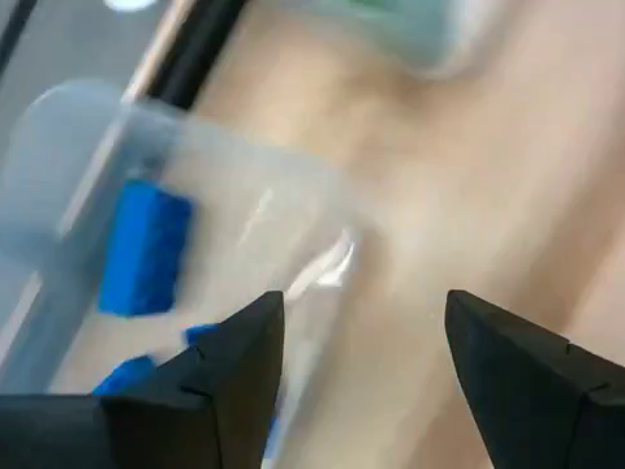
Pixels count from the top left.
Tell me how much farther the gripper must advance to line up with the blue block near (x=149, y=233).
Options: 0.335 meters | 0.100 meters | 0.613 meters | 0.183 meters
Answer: 0.100 meters
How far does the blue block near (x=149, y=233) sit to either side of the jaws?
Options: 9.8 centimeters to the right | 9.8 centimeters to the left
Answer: 9.8 centimeters to the left
